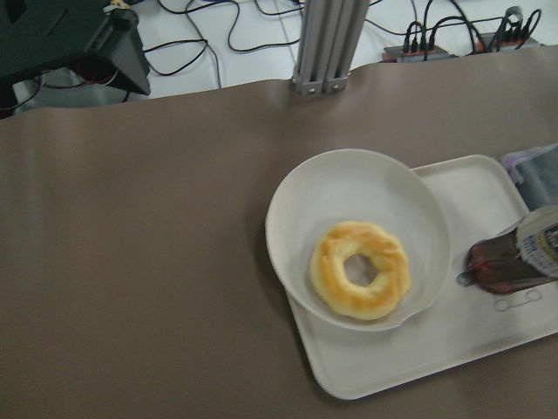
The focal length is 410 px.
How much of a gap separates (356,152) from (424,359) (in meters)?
0.242

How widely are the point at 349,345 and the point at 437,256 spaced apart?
0.491ft

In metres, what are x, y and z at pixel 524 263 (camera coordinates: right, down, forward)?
(0.246, 0.052, 0.407)

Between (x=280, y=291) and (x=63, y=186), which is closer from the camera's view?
(x=280, y=291)

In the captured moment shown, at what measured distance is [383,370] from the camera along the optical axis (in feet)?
1.356

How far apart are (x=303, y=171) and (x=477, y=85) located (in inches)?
12.39

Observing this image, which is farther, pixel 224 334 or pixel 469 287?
pixel 469 287

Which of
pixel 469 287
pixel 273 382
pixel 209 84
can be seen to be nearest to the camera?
pixel 273 382

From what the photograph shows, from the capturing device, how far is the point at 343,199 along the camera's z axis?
48.2 cm

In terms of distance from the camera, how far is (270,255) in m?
0.436

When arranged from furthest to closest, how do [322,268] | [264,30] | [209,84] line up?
[264,30] → [209,84] → [322,268]

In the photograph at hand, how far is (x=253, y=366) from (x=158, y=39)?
1.938ft

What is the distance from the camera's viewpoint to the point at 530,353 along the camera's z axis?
17.08 inches

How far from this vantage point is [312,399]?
0.396 meters

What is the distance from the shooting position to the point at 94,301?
0.425m

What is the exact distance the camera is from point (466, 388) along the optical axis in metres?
0.415

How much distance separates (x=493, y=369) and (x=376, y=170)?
25.1 cm

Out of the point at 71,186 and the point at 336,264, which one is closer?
the point at 336,264

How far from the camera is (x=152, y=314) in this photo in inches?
16.59

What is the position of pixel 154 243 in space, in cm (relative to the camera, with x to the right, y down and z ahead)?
(-13.9, 3.5, 45.3)

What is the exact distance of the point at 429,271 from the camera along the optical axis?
0.461 m

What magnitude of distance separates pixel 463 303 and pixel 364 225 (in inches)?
5.44

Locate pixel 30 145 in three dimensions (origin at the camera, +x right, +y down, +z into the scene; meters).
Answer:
(-0.305, -0.082, 0.497)
